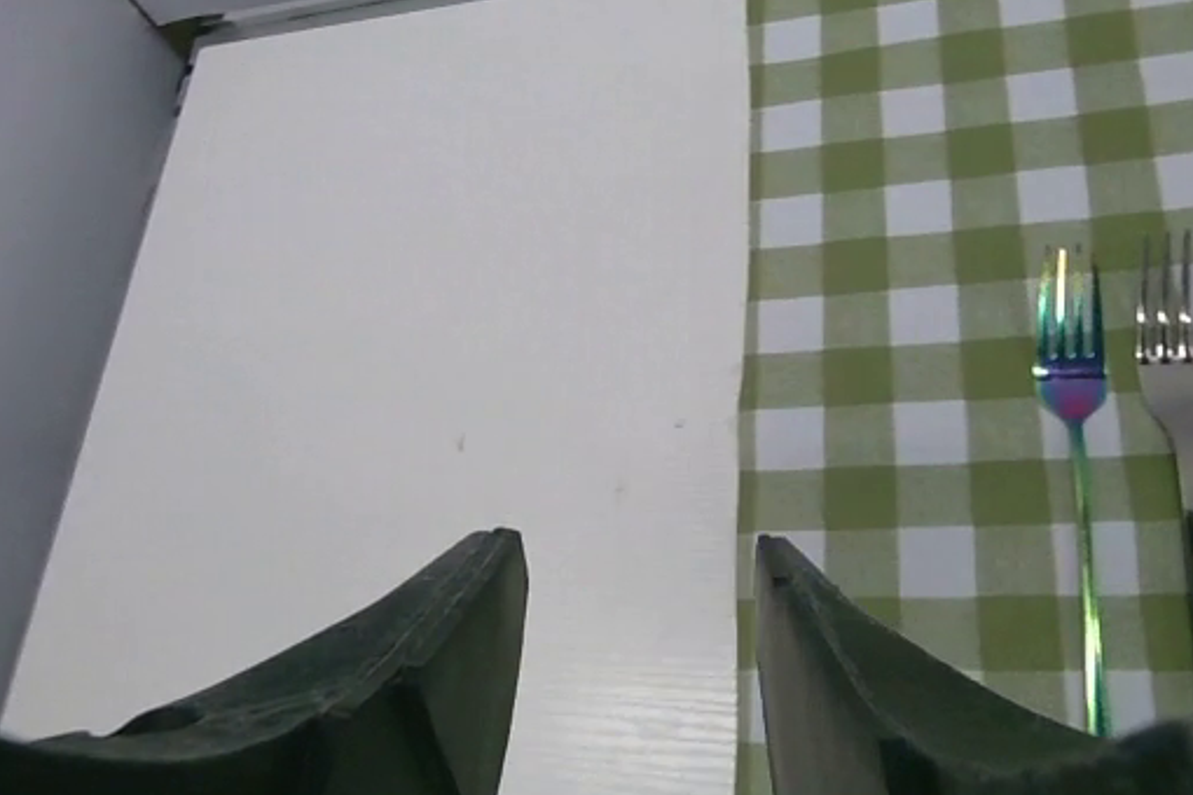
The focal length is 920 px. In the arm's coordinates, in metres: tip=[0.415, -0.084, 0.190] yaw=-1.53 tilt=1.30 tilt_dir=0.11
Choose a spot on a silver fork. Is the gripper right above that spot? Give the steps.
Silver fork: pixel (1173, 333)
Going straight down, the gripper lands at: (775, 694)
Offset right in the picture ≈ 0.144 m
Offset up in the picture ≈ 0.118 m
Picture right, in the arm's axes = (cos(yaw), sin(yaw)) = (cos(-1.53), sin(-1.53)) = (0.041, -0.999)
Picture up, in the arm's axes = (-sin(yaw), cos(yaw)) = (0.999, 0.041)
Move = offset right × picture right + offset up × picture up = 0.144 × (0.041, -0.999) + 0.118 × (0.999, 0.041) = (0.124, -0.139) m
New position = tip + move = (0.415, -0.084) + (0.124, -0.139) = (0.539, -0.223) m
Distance to move = √(0.124² + (-0.139)²) = 0.186 m
Lined up (within 0.02 m)? 0.186 ≥ 0.02, so no
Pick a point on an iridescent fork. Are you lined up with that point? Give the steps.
Iridescent fork: pixel (1065, 358)
Going straight down, the gripper lands at: (775, 694)
Offset right in the picture ≈ 0.108 m
Offset up in the picture ≈ 0.112 m
Picture right, in the arm's axes = (cos(yaw), sin(yaw)) = (cos(-1.53), sin(-1.53)) = (0.041, -0.999)
Picture up, in the arm's axes = (-sin(yaw), cos(yaw)) = (0.999, 0.041)
Move = offset right × picture right + offset up × picture up = 0.108 × (0.041, -0.999) + 0.112 × (0.999, 0.041) = (0.116, -0.103) m
New position = tip + move = (0.415, -0.084) + (0.116, -0.103) = (0.531, -0.187) m
Distance to move = √(0.116² + (-0.103)²) = 0.155 m
Lined up (within 0.02 m)? 0.155 ≥ 0.02, so no
